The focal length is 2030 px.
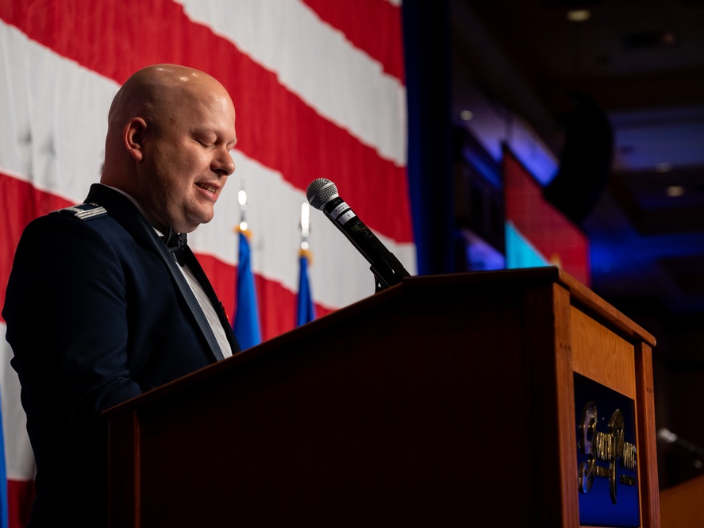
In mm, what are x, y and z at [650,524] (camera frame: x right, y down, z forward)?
(443, 386, 3019)

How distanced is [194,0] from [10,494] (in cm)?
209

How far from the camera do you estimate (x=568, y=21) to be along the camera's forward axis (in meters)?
15.2

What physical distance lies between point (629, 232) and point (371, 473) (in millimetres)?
23115

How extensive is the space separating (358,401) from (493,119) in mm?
15412

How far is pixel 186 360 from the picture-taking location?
2.88 metres

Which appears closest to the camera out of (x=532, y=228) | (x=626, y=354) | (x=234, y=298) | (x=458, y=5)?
(x=626, y=354)

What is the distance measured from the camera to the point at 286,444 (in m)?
2.17

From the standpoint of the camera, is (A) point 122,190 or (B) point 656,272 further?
(B) point 656,272

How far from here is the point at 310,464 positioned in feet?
7.08

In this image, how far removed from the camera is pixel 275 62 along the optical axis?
6709mm

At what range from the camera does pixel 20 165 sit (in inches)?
176

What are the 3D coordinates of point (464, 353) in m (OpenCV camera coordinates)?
(0.12, 0.09, 2.09)

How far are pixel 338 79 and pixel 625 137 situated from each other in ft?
41.2

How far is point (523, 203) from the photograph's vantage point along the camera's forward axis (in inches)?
650

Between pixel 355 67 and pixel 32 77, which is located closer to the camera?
pixel 32 77

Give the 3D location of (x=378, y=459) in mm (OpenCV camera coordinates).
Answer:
(27, 204, 2125)

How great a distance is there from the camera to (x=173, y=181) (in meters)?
3.34

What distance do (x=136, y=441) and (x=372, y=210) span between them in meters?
5.42

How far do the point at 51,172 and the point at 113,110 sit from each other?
121 centimetres

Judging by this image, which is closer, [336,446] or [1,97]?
[336,446]

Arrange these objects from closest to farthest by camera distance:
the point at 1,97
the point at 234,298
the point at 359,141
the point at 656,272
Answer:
the point at 1,97
the point at 234,298
the point at 359,141
the point at 656,272

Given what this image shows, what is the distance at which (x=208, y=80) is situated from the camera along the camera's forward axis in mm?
3418
